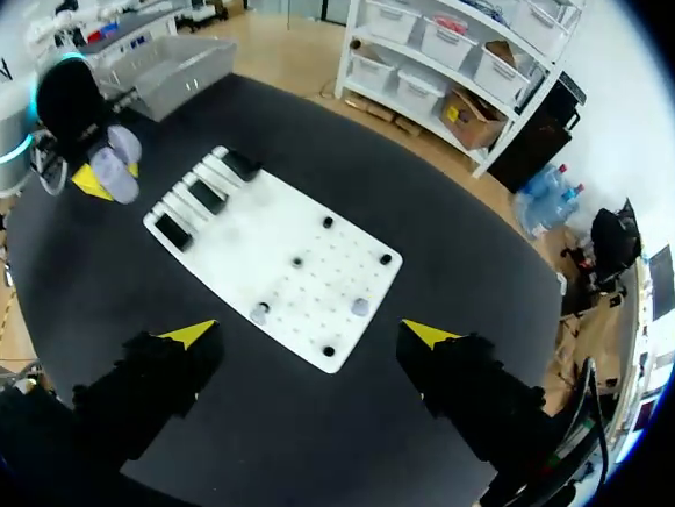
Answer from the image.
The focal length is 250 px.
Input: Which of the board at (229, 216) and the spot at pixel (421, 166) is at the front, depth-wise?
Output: It looks like the board at (229, 216) is nearer.
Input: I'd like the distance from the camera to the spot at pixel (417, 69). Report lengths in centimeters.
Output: Roughly 118.1 cm.
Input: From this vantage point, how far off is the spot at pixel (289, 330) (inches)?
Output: Maybe 9.4 in.
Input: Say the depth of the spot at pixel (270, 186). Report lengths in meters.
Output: Roughly 0.292 m.
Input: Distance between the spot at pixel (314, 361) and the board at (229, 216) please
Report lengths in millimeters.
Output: About 188 mm, straight-line.
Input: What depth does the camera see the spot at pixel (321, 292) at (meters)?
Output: It's 0.259 m away.
